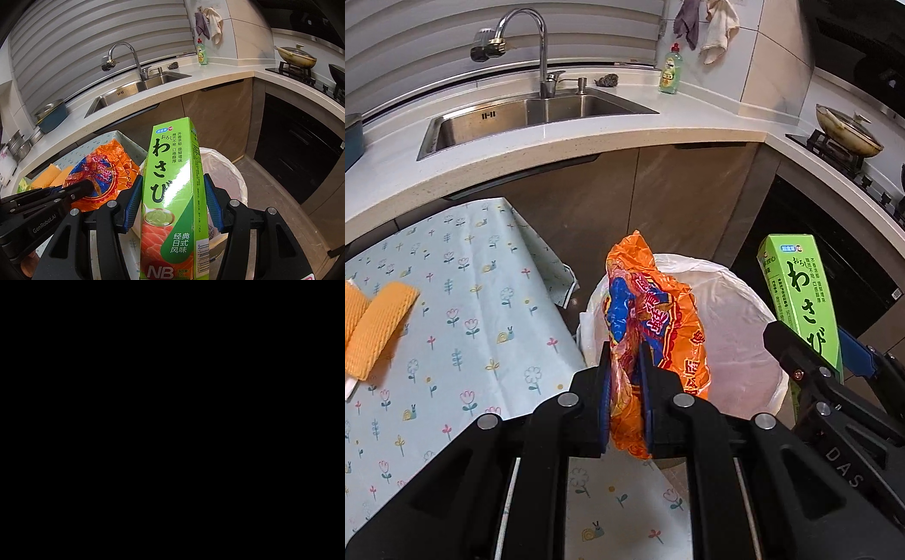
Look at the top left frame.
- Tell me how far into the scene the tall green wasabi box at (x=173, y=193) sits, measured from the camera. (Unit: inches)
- The tall green wasabi box at (x=173, y=193) sits about 3.8 in away.
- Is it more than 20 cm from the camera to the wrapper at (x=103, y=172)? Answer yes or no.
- no
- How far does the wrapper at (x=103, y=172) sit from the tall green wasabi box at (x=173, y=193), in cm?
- Estimated: 10.4 cm.
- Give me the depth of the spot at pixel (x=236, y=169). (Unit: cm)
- About 26.2 cm.
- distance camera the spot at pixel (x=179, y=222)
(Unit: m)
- 0.083 m, roughly.
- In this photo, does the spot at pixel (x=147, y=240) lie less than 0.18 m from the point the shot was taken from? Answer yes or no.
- yes
